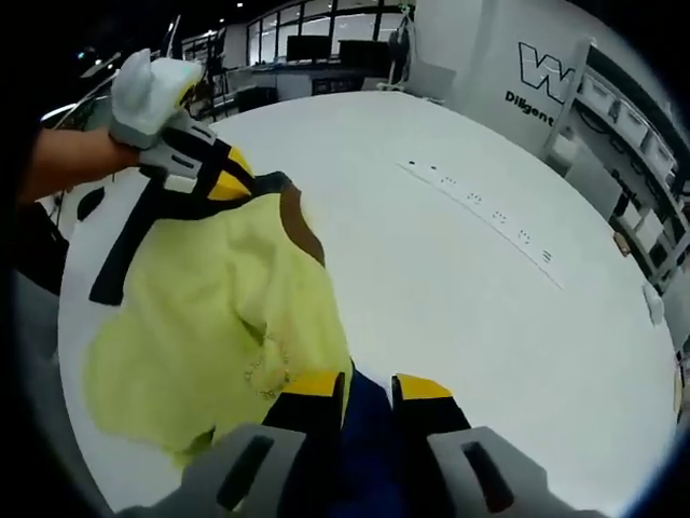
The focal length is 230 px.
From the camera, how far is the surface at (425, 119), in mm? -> 484 millimetres
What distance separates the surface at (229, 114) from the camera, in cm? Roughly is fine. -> 219 centimetres
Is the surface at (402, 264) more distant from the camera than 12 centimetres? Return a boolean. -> true
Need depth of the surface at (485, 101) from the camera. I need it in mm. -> 1525 millimetres
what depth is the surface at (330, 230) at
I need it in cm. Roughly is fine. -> 20 centimetres
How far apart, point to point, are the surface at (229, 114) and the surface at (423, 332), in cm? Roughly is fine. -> 349 centimetres
